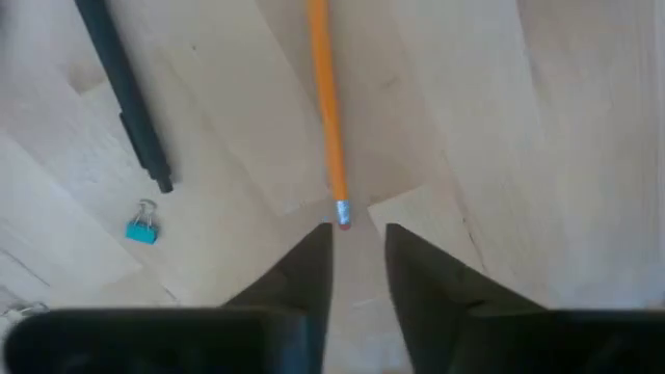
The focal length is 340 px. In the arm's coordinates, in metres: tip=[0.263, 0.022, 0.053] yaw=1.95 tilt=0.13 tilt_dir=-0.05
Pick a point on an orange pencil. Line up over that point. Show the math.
Orange pencil: pixel (319, 31)
Going straight down, the gripper lands at: (362, 166)
Gap right in the picture ≈ -0.020 m
Gap up in the picture ≈ 0.060 m
Picture right, in the arm's axes = (cos(yaw), sin(yaw)) = (cos(1.95), sin(1.95)) = (-0.370, 0.929)
Picture up, in the arm's axes = (-sin(yaw), cos(yaw)) = (-0.929, -0.370)
Move = gap right · picture right + gap up · picture up = -0.020 · (-0.370, 0.929) + 0.060 · (-0.929, -0.370) = (-0.048, -0.041) m
Goal = tip + move = (0.263, 0.022) + (-0.048, -0.041) = (0.215, -0.019) m
Length of the move = √((-0.048)² + (-0.041)²) = 0.063 m
Lined up before moving (within 0.02 m)? 0.063 ≥ 0.02, so no
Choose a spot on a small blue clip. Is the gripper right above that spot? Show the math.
Small blue clip: pixel (139, 232)
Going straight down, the gripper lands at: (362, 166)
Gap right in the picture ≈ -0.120 m
Gap up in the picture ≈ -0.039 m
Picture right, in the arm's axes = (cos(yaw), sin(yaw)) = (cos(1.95), sin(1.95)) = (-0.370, 0.929)
Picture up, in the arm's axes = (-sin(yaw), cos(yaw)) = (-0.929, -0.370)
Move = gap right · picture right + gap up · picture up = -0.120 · (-0.370, 0.929) + (-0.039) · (-0.929, -0.370) = (0.081, -0.097) m
Goal = tip + move = (0.263, 0.022) + (0.081, -0.097) = (0.344, -0.075) m
Length of the move = √(0.081² + (-0.097)²) = 0.126 m
Lined up (within 0.02 m)? 0.126 ≥ 0.02, so no
